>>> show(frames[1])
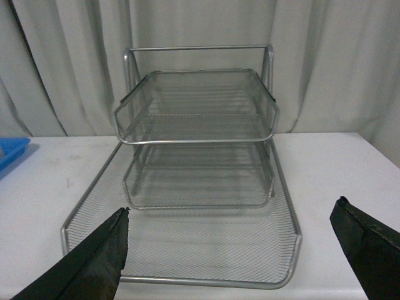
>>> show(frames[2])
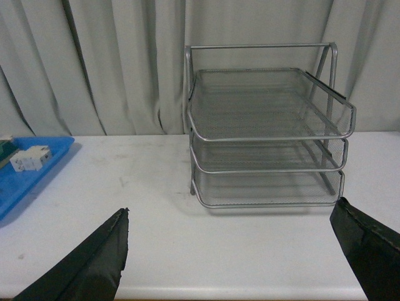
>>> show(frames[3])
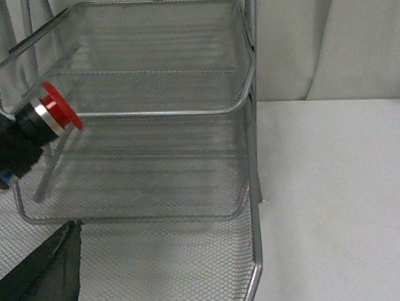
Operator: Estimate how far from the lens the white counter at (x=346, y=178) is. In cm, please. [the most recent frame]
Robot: 52.1 cm
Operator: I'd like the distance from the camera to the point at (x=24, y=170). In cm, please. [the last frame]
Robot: 23.7 cm
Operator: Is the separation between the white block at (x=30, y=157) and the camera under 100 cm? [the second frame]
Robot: Yep
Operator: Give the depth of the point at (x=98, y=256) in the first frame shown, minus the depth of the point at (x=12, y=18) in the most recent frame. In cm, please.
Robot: -53.1 cm
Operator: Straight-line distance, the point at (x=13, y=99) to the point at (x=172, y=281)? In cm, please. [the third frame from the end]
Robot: 63.6 cm
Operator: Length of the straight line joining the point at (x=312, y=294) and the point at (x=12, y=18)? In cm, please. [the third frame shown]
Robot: 56.9 cm
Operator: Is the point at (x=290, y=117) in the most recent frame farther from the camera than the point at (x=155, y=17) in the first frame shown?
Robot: Yep
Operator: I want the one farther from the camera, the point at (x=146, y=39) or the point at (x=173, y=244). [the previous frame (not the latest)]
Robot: The point at (x=146, y=39)
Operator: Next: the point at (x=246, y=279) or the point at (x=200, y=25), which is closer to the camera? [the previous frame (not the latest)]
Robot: The point at (x=246, y=279)
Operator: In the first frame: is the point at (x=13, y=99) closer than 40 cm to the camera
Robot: Nope
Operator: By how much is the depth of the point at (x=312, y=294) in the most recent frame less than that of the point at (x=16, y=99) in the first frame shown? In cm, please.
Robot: 26.8 cm
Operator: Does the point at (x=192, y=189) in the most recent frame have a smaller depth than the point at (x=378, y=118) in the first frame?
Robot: Yep
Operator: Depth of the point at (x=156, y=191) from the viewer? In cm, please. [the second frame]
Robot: 51.1 cm
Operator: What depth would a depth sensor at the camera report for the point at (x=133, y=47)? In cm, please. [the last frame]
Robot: 63.2 cm
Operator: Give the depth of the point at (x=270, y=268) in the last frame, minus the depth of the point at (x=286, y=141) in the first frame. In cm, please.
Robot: -25.6 cm
